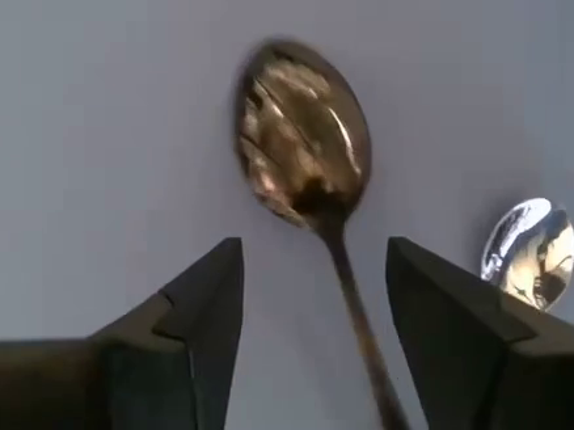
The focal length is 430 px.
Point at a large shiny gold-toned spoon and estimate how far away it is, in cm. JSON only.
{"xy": [300, 130], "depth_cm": 14.7}
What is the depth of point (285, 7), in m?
0.156
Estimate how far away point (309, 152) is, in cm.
14.7
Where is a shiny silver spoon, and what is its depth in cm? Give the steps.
Position in the image: (530, 245)
Edges: (495, 228), (573, 270)
Span in pixels = √((573 − 495)² + (270 − 228)²) = 89 px
Physical span ≈ 3.0 cm
Depth = focal length × physical span ÷ span in pixels = 430 × 3.0 ÷ 89 = 14.5 cm
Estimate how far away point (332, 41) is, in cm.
15.5
